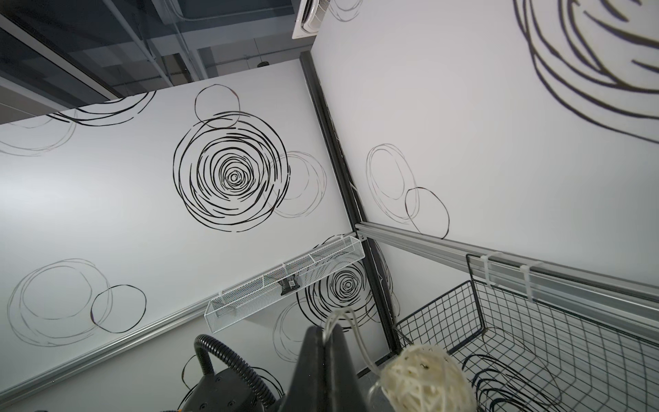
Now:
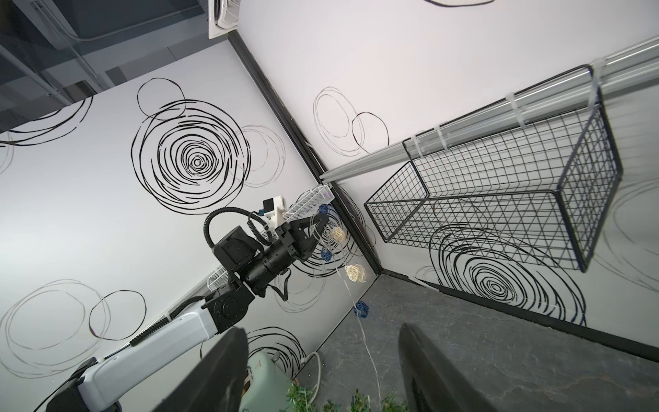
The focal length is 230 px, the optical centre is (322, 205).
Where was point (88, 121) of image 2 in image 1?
[145, 113]
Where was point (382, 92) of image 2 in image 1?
[455, 180]
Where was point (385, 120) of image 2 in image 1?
[449, 210]
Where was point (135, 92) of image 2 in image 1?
[194, 94]
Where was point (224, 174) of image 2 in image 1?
[257, 196]
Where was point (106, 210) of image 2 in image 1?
[136, 203]
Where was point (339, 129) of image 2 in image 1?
[390, 189]
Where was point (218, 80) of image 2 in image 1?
[278, 98]
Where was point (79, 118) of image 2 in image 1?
[138, 110]
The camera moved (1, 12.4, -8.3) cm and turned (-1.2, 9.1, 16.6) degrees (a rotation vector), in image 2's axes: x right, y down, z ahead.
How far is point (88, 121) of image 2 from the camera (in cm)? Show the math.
Same point in image 1: (145, 113)
Lens distortion: small
Without the rotation = (145, 113) rotated by (1.2, -9.1, -16.6) degrees = (52, 162)
Shift in y = 162 − 121 = 41 px
Pixels from centre = 162 − 205 = -43 px
Depth = (focal length × move down − pixels from centre × move ahead) ÷ shift = (230 × 12.4 − (-43) × (-8.3)) ÷ 41 = (2852 − 356.9) ÷ 41 = 2495.1 ÷ 41 = 60.9 cm
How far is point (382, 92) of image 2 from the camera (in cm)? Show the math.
Same point in image 1: (455, 180)
Lens distortion: small, but non-square pixels can throw off triangulation
Depth ≈ 48.7 cm
